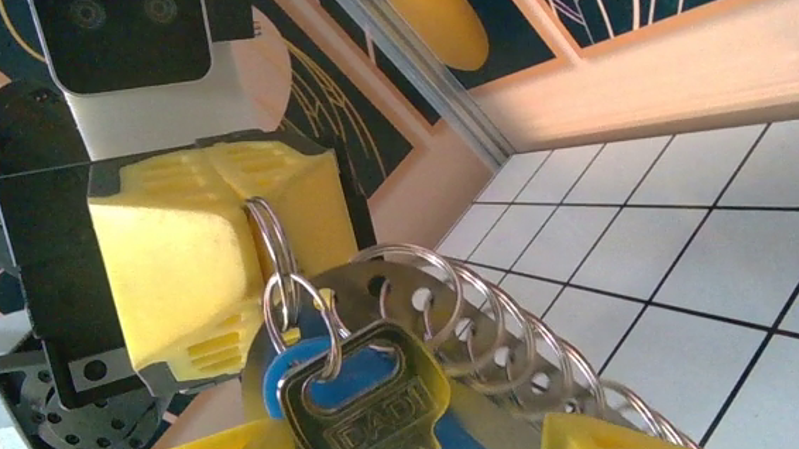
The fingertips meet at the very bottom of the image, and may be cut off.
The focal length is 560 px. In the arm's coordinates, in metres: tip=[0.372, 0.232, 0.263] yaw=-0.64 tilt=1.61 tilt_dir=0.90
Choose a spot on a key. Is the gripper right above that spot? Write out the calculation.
Key: pixel (364, 421)
Going straight down, the gripper lands at: (417, 444)
Offset right in the picture ≈ -0.004 m
Offset up in the picture ≈ 0.002 m
Picture right, in the arm's axes = (cos(yaw), sin(yaw)) = (cos(-0.64), sin(-0.64)) = (0.802, -0.597)
Picture up, in the arm's axes = (-sin(yaw), cos(yaw)) = (0.597, 0.802)
Move = offset right × picture right + offset up × picture up = -0.004 × (0.802, -0.597) + 0.002 × (0.597, 0.802) = (-0.002, 0.004) m
New position = tip + move = (0.372, 0.232) + (-0.002, 0.004) = (0.370, 0.236) m
Distance to move = √((-0.002)² + 0.004²) = 0.004 m
Lined up (within 0.02 m)? 0.004 < 0.02, so yes
